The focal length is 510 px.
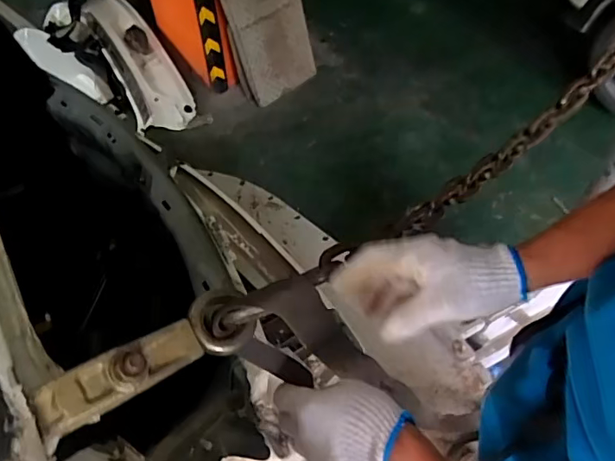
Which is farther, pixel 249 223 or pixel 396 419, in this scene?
pixel 249 223

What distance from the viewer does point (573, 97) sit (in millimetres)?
762

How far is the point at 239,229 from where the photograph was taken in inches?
46.79

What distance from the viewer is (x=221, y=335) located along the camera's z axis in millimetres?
454

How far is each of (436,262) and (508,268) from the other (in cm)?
5.9

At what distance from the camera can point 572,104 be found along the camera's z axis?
2.496 feet

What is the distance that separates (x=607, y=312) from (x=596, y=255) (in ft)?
0.334

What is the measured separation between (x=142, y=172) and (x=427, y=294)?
763 millimetres

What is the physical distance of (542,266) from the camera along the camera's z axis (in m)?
0.449

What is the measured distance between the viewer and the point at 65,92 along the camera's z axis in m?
1.170

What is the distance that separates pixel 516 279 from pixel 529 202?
81.72 inches

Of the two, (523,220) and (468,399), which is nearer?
(468,399)

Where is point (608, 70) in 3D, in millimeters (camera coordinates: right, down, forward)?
(428, -228, 771)

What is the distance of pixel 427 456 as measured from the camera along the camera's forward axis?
400mm

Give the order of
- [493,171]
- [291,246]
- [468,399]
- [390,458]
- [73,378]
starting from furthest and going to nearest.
[291,246], [468,399], [493,171], [390,458], [73,378]

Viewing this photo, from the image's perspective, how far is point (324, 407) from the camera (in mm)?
447

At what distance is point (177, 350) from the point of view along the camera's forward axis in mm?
426

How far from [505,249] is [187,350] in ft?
0.953

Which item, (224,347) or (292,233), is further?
(292,233)

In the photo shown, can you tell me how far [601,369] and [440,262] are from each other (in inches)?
5.63

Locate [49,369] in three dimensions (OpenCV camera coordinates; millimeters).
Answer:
(-203, 109, 383)

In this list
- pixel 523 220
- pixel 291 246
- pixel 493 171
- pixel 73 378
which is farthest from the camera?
pixel 523 220

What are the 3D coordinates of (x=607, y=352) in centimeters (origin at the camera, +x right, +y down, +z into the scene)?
(19.3, 7.9, 34.2)
